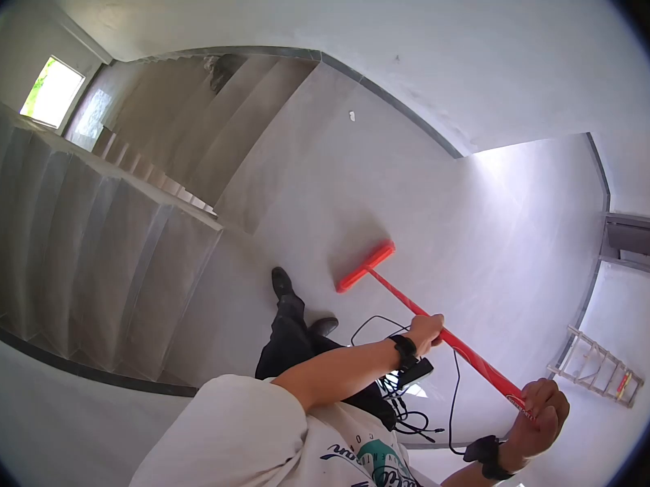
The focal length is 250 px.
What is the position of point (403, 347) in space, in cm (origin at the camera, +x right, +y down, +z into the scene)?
(13.8, 18.0, 39.3)

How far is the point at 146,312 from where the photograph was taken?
98.3cm

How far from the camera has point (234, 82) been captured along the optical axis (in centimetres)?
122.2

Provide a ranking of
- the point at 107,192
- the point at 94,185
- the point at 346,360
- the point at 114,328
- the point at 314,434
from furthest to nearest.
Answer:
1. the point at 114,328
2. the point at 107,192
3. the point at 94,185
4. the point at 346,360
5. the point at 314,434

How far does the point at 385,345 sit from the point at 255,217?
3.203 ft

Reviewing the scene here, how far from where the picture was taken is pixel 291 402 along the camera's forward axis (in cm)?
26.1

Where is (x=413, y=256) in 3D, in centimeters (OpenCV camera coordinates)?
(52.6, 7.6, 142.3)

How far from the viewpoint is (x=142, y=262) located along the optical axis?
0.89m

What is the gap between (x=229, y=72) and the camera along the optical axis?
1.39 m

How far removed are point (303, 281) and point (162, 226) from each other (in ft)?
2.47

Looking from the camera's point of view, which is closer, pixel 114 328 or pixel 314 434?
pixel 314 434

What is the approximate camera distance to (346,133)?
122.4 cm

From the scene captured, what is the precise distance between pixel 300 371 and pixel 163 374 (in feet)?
4.47

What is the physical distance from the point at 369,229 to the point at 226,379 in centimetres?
111.2

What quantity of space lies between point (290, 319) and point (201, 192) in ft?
3.23

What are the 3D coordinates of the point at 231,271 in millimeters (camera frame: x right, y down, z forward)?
(-487, 148, 1232)

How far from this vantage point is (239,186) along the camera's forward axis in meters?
1.19

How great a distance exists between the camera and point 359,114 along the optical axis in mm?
1228

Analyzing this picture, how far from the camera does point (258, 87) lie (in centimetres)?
120.6

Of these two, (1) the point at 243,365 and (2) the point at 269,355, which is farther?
(1) the point at 243,365

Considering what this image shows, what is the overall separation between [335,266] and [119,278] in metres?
1.06

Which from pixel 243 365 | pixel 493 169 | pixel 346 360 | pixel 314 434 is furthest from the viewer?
pixel 493 169
